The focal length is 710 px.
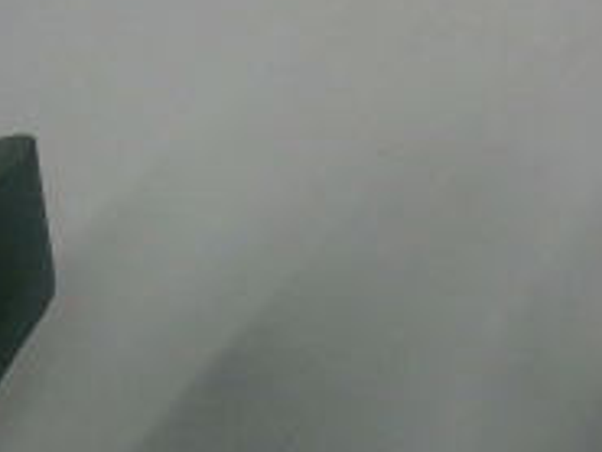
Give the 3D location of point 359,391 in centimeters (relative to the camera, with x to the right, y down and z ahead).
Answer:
(1.0, 2.8, 11.9)

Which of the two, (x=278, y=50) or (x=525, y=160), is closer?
(x=525, y=160)

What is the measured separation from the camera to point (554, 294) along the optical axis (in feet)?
0.41

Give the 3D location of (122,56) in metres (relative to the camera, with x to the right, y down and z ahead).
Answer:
(-0.042, -0.040, 0.164)

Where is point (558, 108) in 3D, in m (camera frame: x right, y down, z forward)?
(0.053, -0.024, 0.143)

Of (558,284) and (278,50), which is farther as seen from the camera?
(278,50)

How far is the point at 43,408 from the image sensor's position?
12.4 cm

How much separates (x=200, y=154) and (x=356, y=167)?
1.29 inches

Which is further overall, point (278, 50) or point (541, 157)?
point (278, 50)

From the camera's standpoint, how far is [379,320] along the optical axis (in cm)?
12.5

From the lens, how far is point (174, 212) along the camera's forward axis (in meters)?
0.14

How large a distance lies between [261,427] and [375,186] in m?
0.05

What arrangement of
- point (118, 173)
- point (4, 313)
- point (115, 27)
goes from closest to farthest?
1. point (4, 313)
2. point (118, 173)
3. point (115, 27)

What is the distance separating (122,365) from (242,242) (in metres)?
0.03

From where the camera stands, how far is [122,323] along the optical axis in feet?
0.43

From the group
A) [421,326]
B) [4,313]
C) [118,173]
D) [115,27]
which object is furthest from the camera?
[115,27]

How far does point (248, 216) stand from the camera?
0.14 metres

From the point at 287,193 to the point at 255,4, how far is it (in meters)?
0.06

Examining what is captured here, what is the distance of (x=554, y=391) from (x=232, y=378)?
0.175ft

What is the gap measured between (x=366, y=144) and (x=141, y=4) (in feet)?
0.23

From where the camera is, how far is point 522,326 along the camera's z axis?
4.77 inches

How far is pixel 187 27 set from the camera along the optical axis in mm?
167

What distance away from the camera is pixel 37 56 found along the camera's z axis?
6.60 inches
